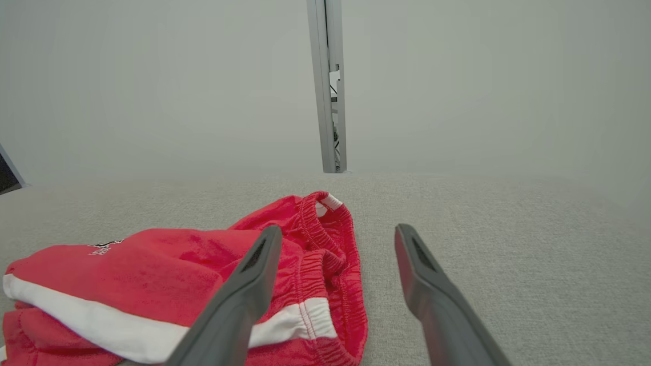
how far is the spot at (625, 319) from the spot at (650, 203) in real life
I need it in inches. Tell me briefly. Straight line: 32.1 inches.
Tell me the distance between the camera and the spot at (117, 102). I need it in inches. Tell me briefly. 29.0 inches from the camera.
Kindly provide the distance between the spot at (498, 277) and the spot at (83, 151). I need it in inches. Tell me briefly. Approximately 40.2 inches.
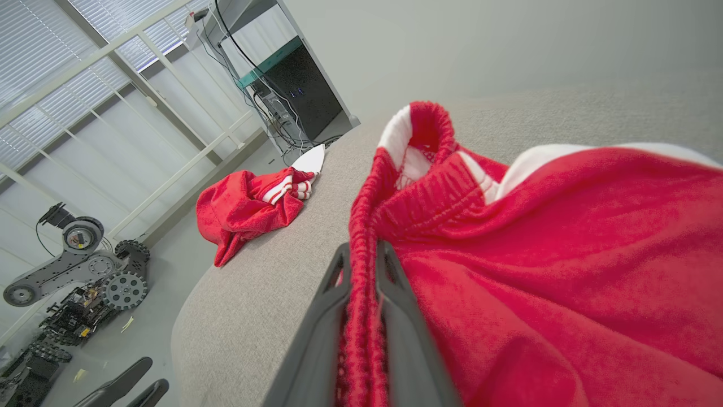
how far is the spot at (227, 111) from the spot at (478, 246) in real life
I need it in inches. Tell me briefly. Straight line: 98.4 inches.
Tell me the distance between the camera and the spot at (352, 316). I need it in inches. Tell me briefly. 2.9 inches from the camera.
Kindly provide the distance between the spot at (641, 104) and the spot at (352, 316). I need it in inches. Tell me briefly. Approximately 10.6 inches.
